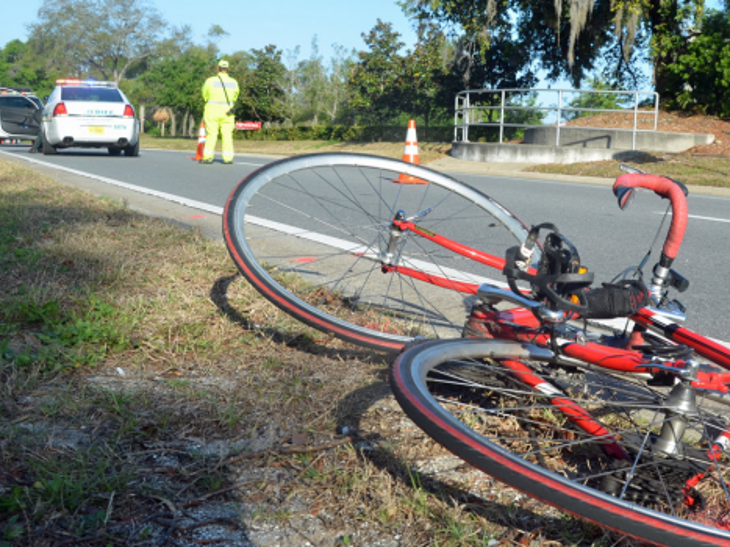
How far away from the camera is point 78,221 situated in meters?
6.00

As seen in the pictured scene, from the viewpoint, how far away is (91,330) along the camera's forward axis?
319 centimetres

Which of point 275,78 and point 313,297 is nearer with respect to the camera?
point 313,297

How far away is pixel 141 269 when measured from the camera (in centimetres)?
426

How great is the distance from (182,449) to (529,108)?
64.7 feet

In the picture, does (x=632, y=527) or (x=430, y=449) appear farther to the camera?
(x=430, y=449)

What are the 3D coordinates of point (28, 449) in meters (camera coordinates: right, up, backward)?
(-0.86, -0.45, -2.24)

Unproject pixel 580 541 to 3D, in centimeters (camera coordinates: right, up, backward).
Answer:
(50, -62, -185)

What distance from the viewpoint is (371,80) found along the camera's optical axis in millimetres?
31218

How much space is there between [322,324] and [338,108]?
49.9m

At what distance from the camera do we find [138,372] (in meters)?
2.92

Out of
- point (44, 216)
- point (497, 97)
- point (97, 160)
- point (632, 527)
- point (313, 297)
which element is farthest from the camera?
point (497, 97)

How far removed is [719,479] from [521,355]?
1.98 feet

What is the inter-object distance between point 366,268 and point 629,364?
2.58 meters

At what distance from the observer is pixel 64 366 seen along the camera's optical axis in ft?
9.49

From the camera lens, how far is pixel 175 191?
1015cm

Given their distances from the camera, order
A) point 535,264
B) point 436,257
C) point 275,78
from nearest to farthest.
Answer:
point 535,264 < point 436,257 < point 275,78

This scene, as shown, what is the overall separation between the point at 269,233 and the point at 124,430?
378 centimetres

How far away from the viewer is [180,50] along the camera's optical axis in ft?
254

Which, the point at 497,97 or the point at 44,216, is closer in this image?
the point at 44,216

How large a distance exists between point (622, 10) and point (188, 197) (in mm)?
15730

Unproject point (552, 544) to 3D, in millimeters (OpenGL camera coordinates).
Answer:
(430, -623, -1856)

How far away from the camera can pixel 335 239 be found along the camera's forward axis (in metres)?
5.85
